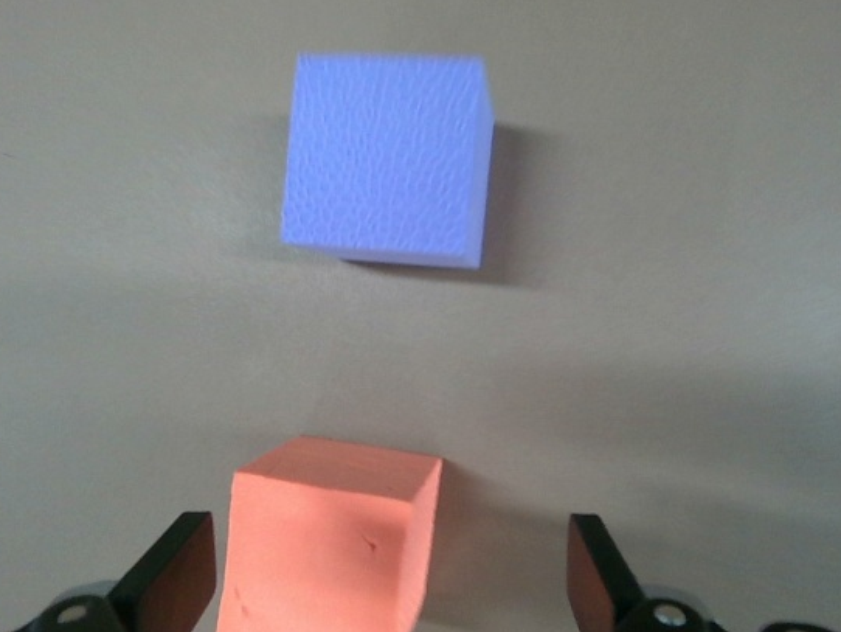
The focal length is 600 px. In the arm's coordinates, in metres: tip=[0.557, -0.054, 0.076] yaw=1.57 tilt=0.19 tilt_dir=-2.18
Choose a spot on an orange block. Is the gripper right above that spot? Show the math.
Orange block: at (335, 556)
Where the gripper would land: (407, 522)
Offset right in the picture ≈ -0.023 m
Offset up in the picture ≈ -0.012 m
Picture right, in the arm's axes = (cos(yaw), sin(yaw)) = (cos(1.57), sin(1.57)) = (0.001, 1.000)
Picture up, in the arm's axes = (-sin(yaw), cos(yaw)) = (-1.000, 0.001)
Move = offset right × picture right + offset up × picture up = -0.023 × (0.001, 1.000) + (-0.012) × (-1.000, 0.001) = (0.012, -0.023) m
Target = tip + move = (0.557, -0.054) + (0.012, -0.023) = (0.569, -0.077) m
Distance to move = √(0.012² + (-0.023)²) = 0.026 m
Lined up (within 0.02 m)? 0.026 ≥ 0.02, so no
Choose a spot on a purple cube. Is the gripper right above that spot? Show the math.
Purple cube: at (387, 157)
Where the gripper would land: (407, 522)
Offset right in the picture ≈ -0.004 m
Offset up in the picture ≈ 0.113 m
Picture right, in the arm's axes = (cos(yaw), sin(yaw)) = (cos(1.57), sin(1.57)) = (0.001, 1.000)
Picture up, in the arm's axes = (-sin(yaw), cos(yaw)) = (-1.000, 0.001)
Move = offset right × picture right + offset up × picture up = -0.004 × (0.001, 1.000) + 0.113 × (-1.000, 0.001) = (-0.113, -0.004) m
Target = tip + move = (0.557, -0.054) + (-0.113, -0.004) = (0.444, -0.058) m
Distance to move = √((-0.113)² + (-0.004)²) = 0.113 m
Lined up (within 0.02 m)? 0.113 ≥ 0.02, so no
